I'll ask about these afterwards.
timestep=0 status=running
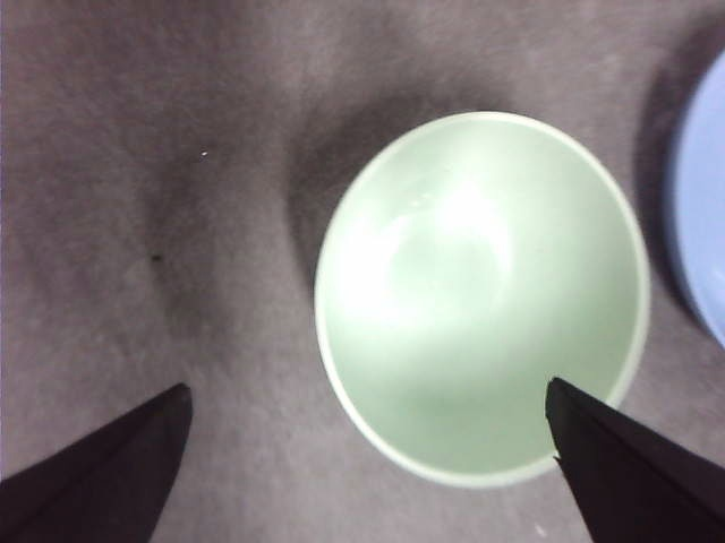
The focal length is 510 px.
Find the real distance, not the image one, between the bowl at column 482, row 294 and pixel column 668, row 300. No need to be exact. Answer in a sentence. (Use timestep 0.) Between the bowl at column 482, row 294 and pixel column 668, row 300, the distance is 11 centimeters.
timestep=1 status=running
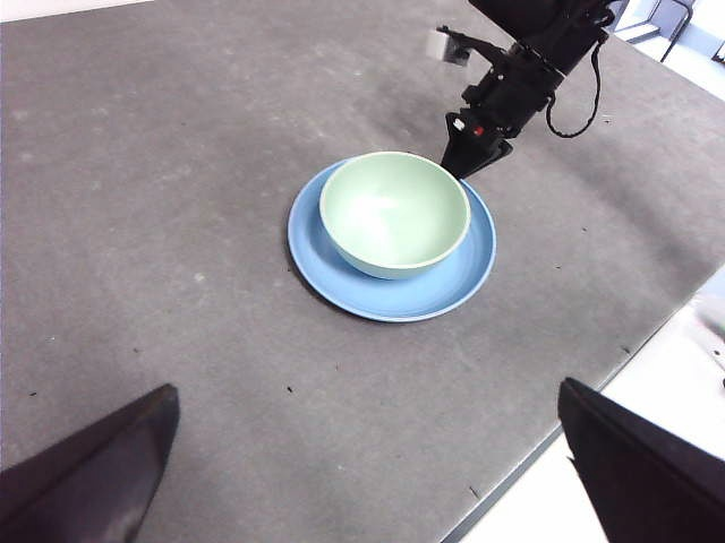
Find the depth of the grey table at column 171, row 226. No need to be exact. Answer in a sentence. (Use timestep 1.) Seen from the camera, the grey table at column 171, row 226 lies at a depth of 49 centimeters.
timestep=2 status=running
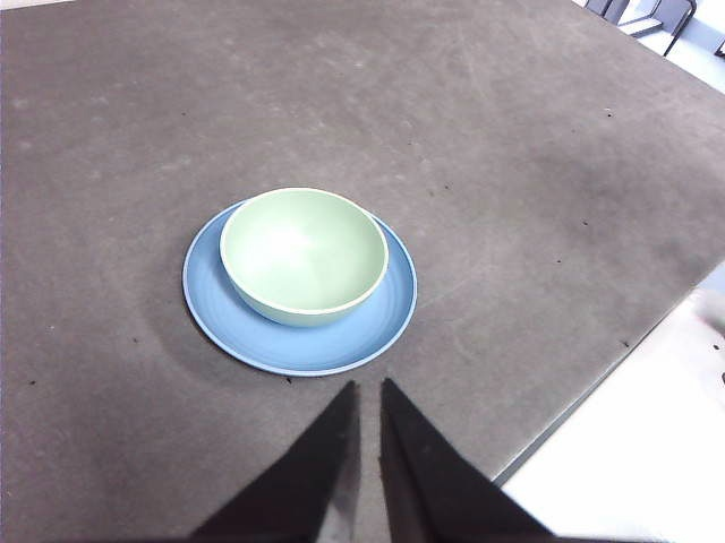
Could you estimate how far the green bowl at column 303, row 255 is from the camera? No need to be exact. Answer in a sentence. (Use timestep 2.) Seen from the camera, the green bowl at column 303, row 255 lies at a depth of 48 centimeters.
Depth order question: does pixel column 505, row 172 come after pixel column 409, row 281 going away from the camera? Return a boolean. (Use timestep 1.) True
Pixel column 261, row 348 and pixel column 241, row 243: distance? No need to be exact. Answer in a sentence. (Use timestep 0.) The actual distance between pixel column 261, row 348 and pixel column 241, row 243 is close to 5 centimeters.
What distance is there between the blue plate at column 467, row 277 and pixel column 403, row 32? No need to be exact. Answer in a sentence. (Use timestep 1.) The segment joining the blue plate at column 467, row 277 and pixel column 403, row 32 has a length of 51 centimeters.
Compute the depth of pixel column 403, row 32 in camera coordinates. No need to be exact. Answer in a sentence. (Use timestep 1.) The estimated depth of pixel column 403, row 32 from the camera is 83 centimeters.
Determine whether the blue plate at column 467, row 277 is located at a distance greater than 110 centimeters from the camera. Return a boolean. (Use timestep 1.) False
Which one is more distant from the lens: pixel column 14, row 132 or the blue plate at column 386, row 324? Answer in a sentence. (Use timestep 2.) Between pixel column 14, row 132 and the blue plate at column 386, row 324, the object deeper in the scene is pixel column 14, row 132.
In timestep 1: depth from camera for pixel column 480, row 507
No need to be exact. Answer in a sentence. The distance between the camera and pixel column 480, row 507 comes out to 38 centimeters.
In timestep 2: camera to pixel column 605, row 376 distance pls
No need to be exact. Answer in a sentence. Looking through the camera, pixel column 605, row 376 is about 47 centimeters away.
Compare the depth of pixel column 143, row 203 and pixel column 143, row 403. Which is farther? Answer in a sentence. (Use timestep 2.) Out of pixel column 143, row 203 and pixel column 143, row 403, the one further from the camera is pixel column 143, row 203.
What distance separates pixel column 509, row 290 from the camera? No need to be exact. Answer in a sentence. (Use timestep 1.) The depth at pixel column 509, row 290 is 52 centimeters.
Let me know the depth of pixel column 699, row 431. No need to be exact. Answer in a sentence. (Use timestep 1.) The distance between the lens and pixel column 699, row 431 is 45 centimeters.
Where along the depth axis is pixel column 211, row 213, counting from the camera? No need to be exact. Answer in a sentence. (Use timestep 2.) Measured from the camera, pixel column 211, row 213 is 50 centimeters away.
